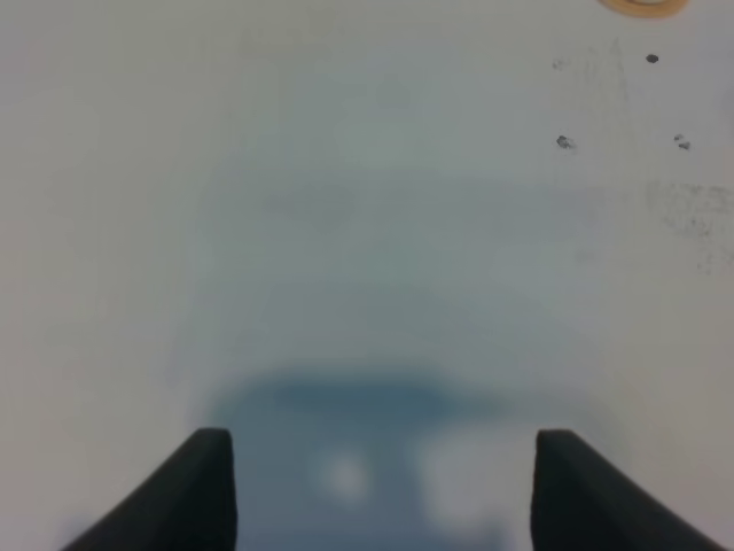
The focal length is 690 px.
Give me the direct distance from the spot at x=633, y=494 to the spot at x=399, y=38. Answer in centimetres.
39.5 cm

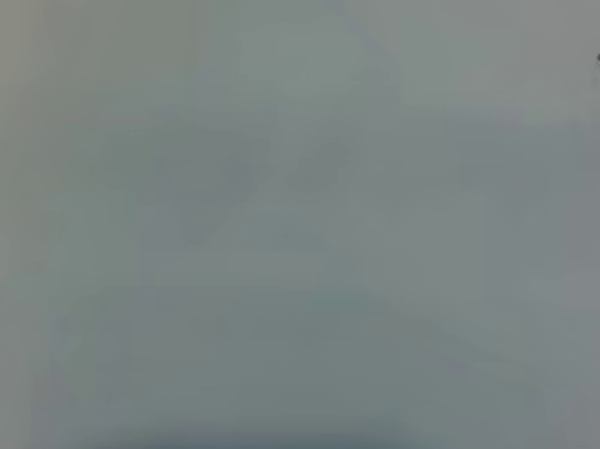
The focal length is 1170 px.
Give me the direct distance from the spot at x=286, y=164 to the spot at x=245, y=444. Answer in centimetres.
9.8 cm

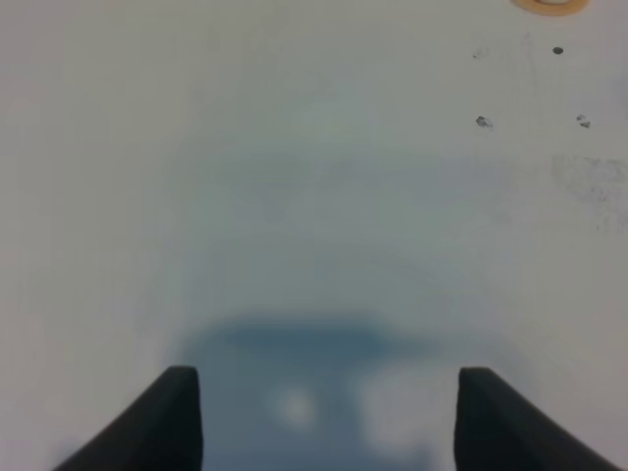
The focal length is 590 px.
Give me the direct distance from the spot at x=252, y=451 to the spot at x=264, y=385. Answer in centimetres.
3.3 cm

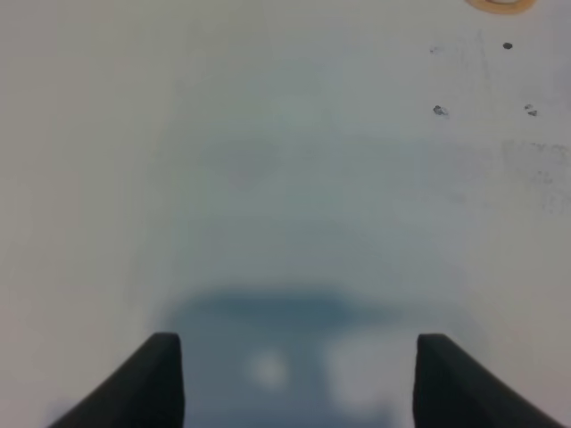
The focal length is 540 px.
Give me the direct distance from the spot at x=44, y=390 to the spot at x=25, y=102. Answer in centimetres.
20.7 cm

